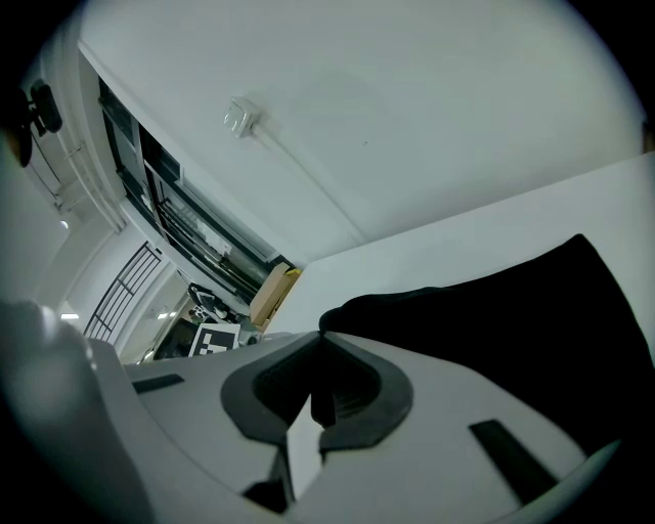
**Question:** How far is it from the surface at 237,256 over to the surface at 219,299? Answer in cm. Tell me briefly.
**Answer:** Looks like 221.1 cm.

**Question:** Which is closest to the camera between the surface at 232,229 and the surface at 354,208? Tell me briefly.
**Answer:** The surface at 354,208.

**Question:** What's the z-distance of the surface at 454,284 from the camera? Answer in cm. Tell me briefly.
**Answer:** It's about 18.3 cm away.

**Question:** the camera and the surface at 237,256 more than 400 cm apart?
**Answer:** no

